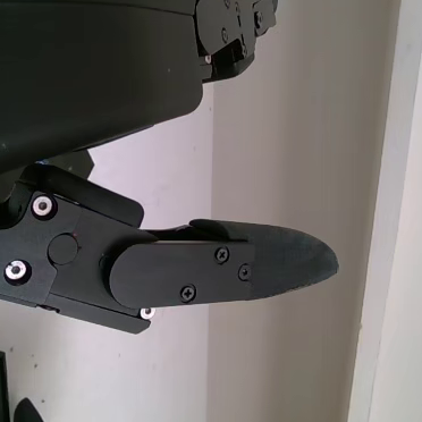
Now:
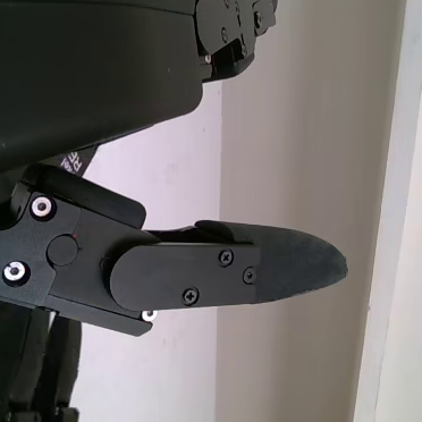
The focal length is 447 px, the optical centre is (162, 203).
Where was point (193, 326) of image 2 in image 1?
[186, 337]
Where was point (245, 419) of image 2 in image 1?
out of view
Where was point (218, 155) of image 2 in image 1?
[207, 160]
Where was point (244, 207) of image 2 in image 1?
[235, 212]
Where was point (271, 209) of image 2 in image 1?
[263, 214]
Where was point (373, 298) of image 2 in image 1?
[369, 305]
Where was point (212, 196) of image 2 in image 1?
[202, 203]
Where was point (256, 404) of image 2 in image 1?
[252, 409]
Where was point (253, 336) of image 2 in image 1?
[247, 342]
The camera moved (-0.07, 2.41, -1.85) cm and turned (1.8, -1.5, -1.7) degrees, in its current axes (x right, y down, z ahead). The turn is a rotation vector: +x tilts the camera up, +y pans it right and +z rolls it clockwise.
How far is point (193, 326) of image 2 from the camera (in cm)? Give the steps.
In image 1: (186, 337)
Lens distortion: small
Without the rotation = (186, 337) rotated by (-1.8, 1.5, 1.7) degrees = (194, 354)
Disparity in y = 354 − 326 = 28 px
Pixels from centre = 354 − 203 = 151 px
Depth = (focal length × move down − pixels from centre × move ahead) / disparity = (447 × 2.41 − 151 × (-1.85)) / 28 = (1077.27 − (-279.35)) / 28 = 1356.62 / 28 = 48.5 cm
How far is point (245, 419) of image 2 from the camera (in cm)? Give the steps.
In image 1: out of view, so can't triangulate
Estimated depth ≈ 58.1 cm
